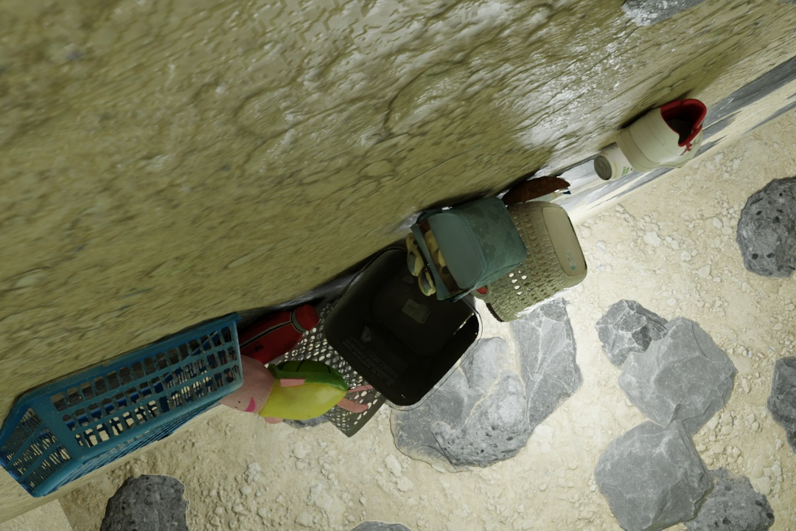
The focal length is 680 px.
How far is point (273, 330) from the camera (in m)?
0.988
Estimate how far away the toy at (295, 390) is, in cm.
99.7
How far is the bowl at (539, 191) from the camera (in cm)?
101.5
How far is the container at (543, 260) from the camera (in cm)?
109.0
